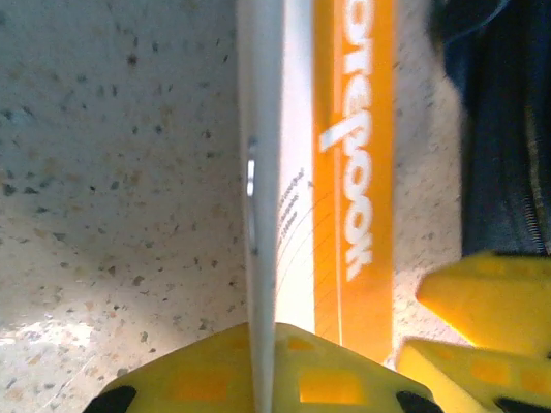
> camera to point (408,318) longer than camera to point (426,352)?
yes
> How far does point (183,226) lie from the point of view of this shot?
I'd say 11.3 centimetres.
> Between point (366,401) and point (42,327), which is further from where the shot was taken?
Point (42,327) is more distant.
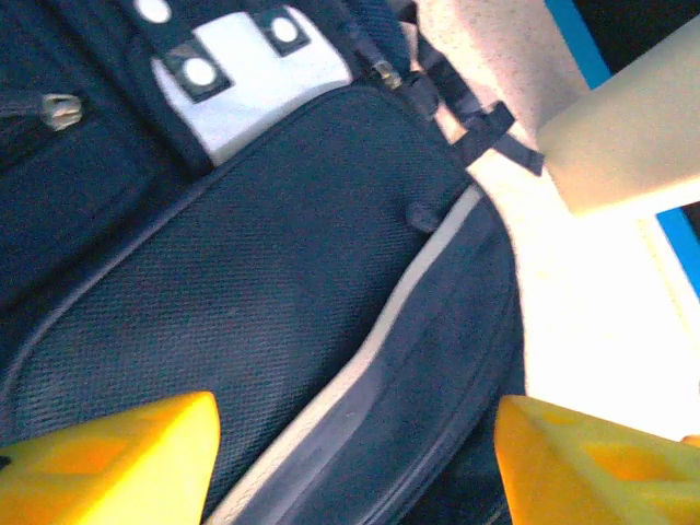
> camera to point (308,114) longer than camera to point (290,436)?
yes
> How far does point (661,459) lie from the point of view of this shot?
I'd say 6.6 centimetres.
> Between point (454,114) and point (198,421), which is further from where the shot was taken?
Point (454,114) is more distant.
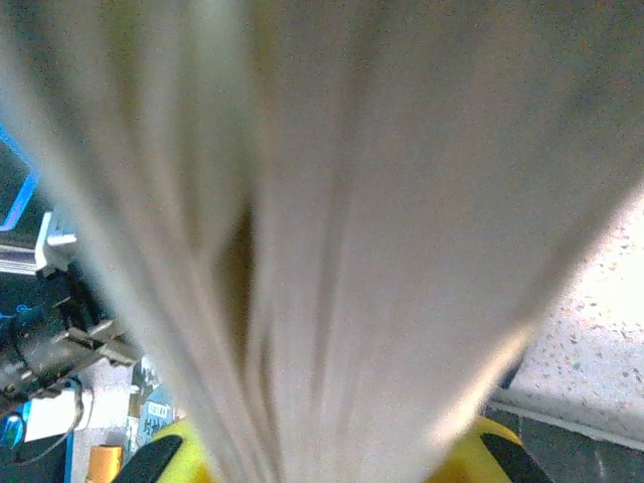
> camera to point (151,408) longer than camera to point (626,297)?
yes
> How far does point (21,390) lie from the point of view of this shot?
I'd say 26.4 centimetres.
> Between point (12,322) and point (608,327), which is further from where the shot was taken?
Point (12,322) is more distant.
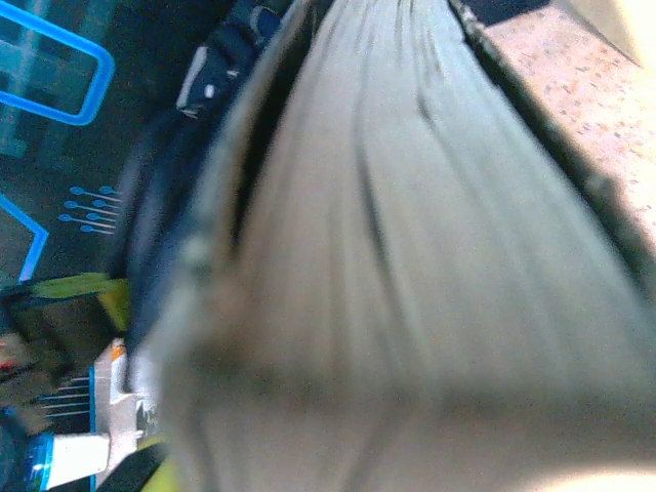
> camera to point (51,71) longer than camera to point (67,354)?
yes
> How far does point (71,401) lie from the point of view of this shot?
I'd say 85.6 centimetres.
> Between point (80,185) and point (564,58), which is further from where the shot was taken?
Point (80,185) is more distant.
